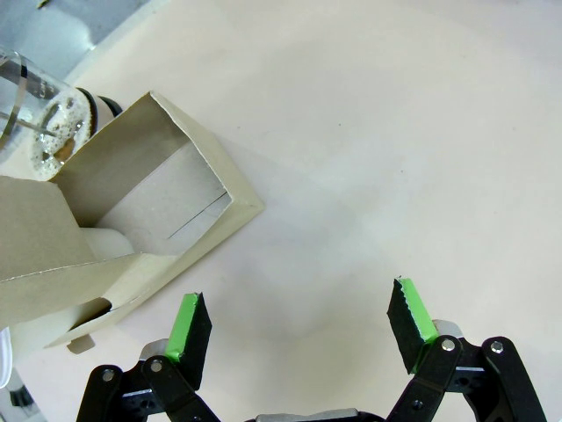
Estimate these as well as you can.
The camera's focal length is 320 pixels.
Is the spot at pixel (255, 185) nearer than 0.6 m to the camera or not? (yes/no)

Yes.

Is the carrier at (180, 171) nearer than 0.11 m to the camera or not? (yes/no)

No.

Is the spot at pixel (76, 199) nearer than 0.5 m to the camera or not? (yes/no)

Yes.

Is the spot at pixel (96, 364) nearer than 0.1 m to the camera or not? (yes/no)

No.

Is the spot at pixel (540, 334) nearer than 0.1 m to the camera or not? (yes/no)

No.

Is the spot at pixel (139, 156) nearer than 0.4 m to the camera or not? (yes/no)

Yes.

